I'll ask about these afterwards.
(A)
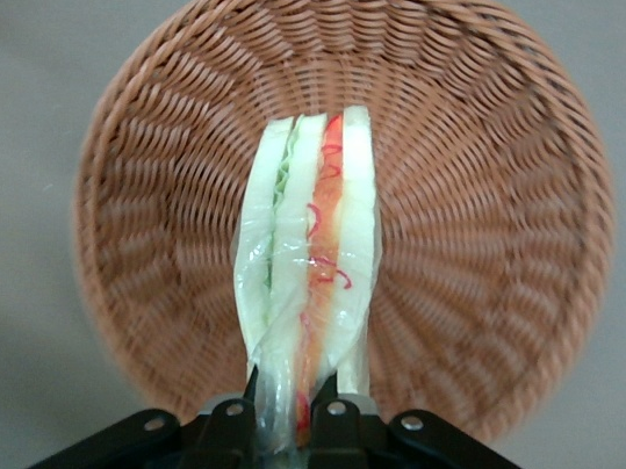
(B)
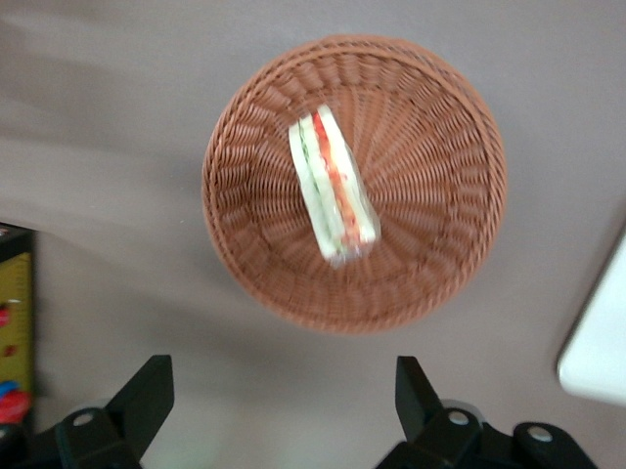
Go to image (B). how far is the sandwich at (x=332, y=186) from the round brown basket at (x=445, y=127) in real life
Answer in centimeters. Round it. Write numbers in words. Fourteen centimetres.
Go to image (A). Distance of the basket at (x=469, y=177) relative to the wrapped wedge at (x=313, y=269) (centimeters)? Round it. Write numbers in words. Seventeen centimetres.
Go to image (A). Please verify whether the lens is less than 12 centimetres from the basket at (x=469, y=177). No.
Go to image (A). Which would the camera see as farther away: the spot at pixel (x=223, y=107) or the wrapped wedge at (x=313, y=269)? The spot at pixel (x=223, y=107).
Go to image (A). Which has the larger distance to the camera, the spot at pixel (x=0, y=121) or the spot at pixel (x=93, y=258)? The spot at pixel (x=0, y=121).
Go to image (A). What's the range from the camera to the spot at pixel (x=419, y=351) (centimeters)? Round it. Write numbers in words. Thirty centimetres.
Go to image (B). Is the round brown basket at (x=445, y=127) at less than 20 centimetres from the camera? No.
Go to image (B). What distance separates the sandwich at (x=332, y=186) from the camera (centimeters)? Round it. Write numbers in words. Thirty-two centimetres.
